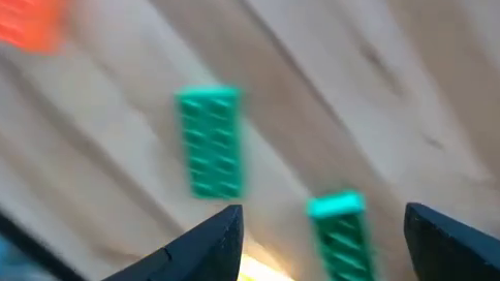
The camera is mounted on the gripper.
If the wrist rolled 180 degrees so the camera is upside down, would the orange block at (14, 5) show up to the right or left of the green brick at (208, 103)?
Answer:
right
False or true: from the camera, it is false that the green brick at (208, 103) is left of the orange block at (14, 5)?
Answer:
true
